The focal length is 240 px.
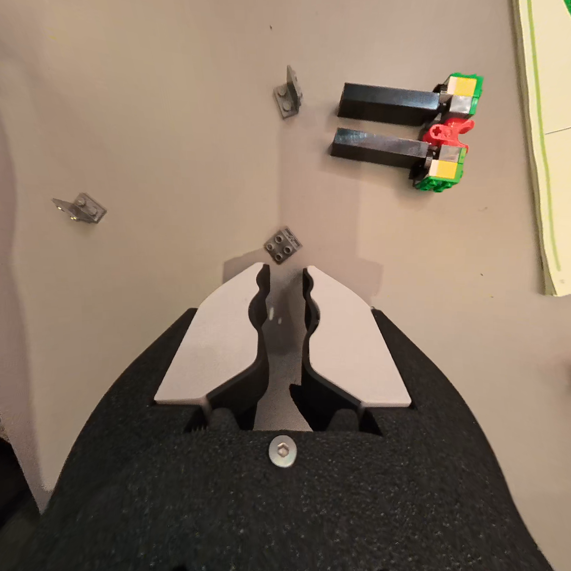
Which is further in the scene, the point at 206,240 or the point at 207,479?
the point at 206,240

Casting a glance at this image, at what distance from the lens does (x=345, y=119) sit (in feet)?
0.458

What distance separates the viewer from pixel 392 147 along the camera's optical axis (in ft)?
0.412

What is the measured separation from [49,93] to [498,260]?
0.284m

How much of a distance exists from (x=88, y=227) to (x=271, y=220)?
0.364 ft

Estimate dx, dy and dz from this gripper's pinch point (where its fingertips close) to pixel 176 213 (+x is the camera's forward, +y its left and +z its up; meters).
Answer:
(0.002, 0.066, 0.034)

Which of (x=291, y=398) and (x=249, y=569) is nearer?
(x=249, y=569)

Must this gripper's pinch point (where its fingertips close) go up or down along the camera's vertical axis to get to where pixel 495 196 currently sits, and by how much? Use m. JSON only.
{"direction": "up", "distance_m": 0.045}

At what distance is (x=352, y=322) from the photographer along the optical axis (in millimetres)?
88

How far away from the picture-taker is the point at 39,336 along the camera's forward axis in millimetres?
153

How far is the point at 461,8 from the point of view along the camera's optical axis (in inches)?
5.23

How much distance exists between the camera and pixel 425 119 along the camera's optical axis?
132 mm

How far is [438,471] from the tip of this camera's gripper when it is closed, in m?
0.110

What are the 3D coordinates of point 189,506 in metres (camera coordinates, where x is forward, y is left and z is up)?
(0.042, 0.017, -0.039)

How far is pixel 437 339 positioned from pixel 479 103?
143 mm

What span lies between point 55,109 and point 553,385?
0.355 m

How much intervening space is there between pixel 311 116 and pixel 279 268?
3.54 inches

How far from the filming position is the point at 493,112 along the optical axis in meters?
0.140

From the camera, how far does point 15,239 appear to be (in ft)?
0.476

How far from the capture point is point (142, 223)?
0.477 feet

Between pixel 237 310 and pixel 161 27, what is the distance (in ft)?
0.538

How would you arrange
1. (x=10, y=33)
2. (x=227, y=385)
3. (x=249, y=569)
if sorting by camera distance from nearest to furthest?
1. (x=249, y=569)
2. (x=227, y=385)
3. (x=10, y=33)

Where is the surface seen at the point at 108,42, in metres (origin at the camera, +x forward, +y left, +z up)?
(0.132, 0.098, 0.134)

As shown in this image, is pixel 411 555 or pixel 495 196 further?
pixel 495 196

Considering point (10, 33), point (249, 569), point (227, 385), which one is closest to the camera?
point (249, 569)

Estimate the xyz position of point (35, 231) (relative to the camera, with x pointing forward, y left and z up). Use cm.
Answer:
(14.5, 15.1, 3.3)

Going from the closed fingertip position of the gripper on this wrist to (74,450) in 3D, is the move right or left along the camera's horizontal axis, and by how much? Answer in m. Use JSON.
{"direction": "left", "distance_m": 0.046}
